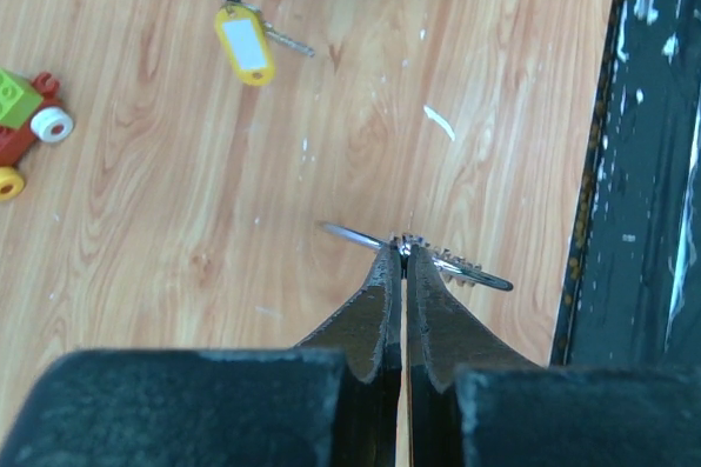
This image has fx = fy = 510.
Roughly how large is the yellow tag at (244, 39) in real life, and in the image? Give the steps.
Actual size ≈ 4.8 cm
Edge pixels: (229, 4), (264, 84)
Size in pixels = sqrt((264 - 229)^2 + (84 - 4)^2) = 87 px
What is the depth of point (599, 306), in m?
0.361
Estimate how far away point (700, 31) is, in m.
0.371
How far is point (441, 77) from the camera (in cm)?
39.1
